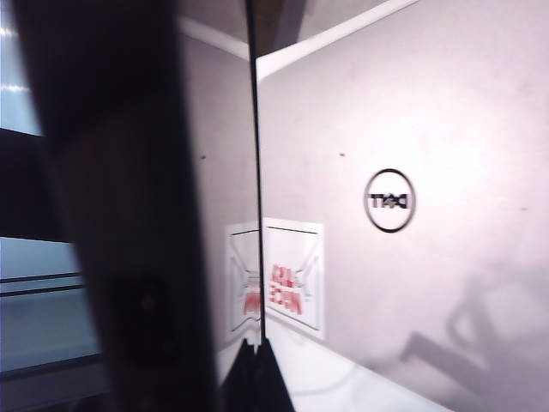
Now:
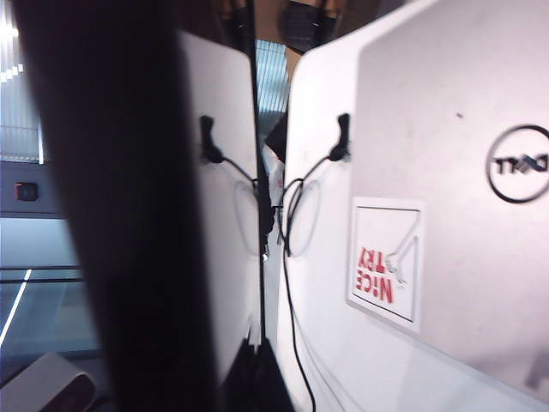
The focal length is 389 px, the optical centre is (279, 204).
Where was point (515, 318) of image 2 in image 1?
[392, 326]
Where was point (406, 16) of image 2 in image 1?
[296, 58]
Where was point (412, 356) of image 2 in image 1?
[321, 358]
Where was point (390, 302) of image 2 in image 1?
[299, 313]
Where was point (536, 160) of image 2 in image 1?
[399, 198]
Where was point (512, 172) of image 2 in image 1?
[383, 206]
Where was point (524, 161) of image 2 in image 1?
[390, 198]
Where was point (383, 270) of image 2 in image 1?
[291, 285]
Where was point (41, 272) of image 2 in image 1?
out of view
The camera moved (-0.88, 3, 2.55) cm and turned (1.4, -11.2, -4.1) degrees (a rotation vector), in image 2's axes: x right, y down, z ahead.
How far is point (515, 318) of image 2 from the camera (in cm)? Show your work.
In image 1: (392, 326)
Lens distortion: small
Without the rotation = (392, 326) rotated by (-1.4, 11.2, 4.1) degrees = (471, 358)
Shift in x = 471 - 515 = -44 px
Pixels from centre = 471 - 279 = 192 px
Depth = (focal length * move right - pixels from centre * move ahead) / shift = (389 * (-0.88) - 192 * 2.55) / (-44) = (-342.32 - 489.6) / (-44) = -831.92 / (-44) = 18.9 cm
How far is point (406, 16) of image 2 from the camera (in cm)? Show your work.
In image 1: (296, 58)
Lens distortion: small
Without the rotation = (296, 58) rotated by (-1.4, 11.2, 4.1) degrees = (384, 69)
Shift in y = 69 - 16 = 53 px
Pixels from centre = 69 - 204 = -135 px
Depth = (focal length * move down - pixels from centre * move ahead) / shift = (389 * 3 - (-135) * 2.55) / 53 = (1167 - (-344.25)) / 53 = 1511.25 / 53 = 28.5 cm
